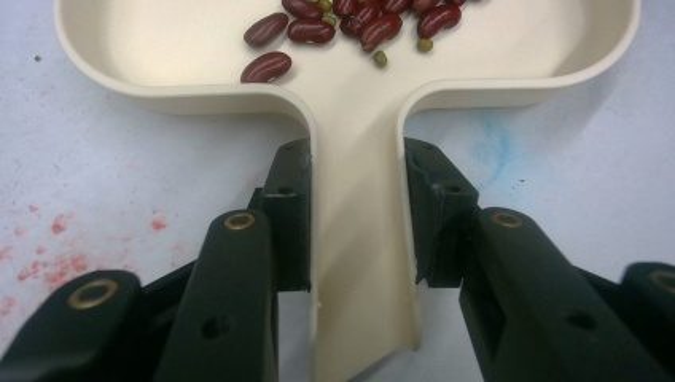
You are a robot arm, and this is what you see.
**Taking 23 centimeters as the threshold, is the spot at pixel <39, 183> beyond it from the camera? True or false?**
false

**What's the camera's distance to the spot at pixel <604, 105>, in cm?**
approx. 12.0 centimeters

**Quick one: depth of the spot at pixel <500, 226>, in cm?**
approx. 6.7 centimeters

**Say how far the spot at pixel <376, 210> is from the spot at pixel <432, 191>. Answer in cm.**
approx. 2.9 centimeters

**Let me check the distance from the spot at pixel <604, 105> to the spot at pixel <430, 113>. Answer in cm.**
approx. 6.3 centimeters

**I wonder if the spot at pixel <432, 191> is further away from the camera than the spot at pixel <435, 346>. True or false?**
false

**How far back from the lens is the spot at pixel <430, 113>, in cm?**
approx. 11.3 centimeters

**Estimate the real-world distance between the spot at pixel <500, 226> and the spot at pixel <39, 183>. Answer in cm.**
approx. 14.0 centimeters

